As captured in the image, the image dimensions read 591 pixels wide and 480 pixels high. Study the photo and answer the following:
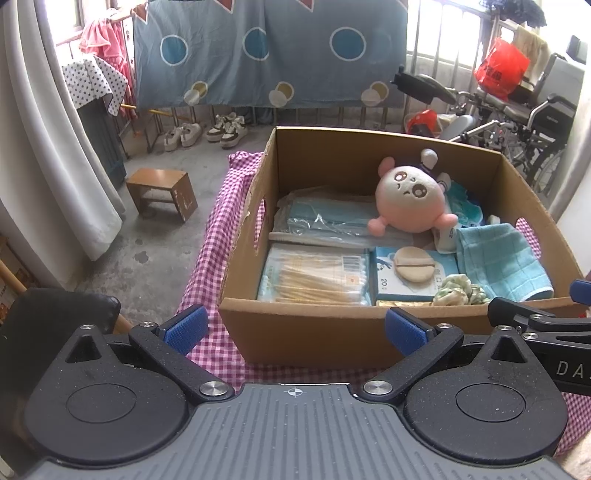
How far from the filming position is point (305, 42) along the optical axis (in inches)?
48.49

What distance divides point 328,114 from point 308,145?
1.429 meters

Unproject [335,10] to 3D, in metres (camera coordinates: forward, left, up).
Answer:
(1.080, -0.215, 1.241)

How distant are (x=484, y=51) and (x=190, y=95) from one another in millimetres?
1854

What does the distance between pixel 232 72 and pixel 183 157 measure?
1.897 ft

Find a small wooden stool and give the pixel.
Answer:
(163, 192)

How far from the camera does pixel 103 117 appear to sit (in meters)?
1.008

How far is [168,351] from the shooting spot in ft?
0.239

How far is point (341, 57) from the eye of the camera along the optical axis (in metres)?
1.281

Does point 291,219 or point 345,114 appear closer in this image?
point 291,219

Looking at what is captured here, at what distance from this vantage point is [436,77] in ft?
4.339

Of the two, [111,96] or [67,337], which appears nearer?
[67,337]

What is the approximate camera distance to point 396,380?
62 millimetres

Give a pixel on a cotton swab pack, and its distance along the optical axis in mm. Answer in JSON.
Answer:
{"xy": [314, 277], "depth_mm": 299}

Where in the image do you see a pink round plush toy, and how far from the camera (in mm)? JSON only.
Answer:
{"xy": [408, 201], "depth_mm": 304}

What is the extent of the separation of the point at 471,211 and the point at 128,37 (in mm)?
2025

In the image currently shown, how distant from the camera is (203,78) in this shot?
4.564 ft

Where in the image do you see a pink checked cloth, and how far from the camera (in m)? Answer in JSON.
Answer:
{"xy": [218, 236], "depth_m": 0.332}

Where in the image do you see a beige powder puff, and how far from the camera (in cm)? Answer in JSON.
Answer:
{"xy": [414, 264], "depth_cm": 29.0}

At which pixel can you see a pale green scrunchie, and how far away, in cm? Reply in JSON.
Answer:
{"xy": [458, 292], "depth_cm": 22.3}

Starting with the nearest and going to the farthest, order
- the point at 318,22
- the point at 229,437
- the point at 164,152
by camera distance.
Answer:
the point at 229,437 → the point at 318,22 → the point at 164,152

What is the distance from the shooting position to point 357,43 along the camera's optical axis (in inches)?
47.54

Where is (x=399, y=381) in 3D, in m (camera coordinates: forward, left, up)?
(0.061, -0.027, -0.035)
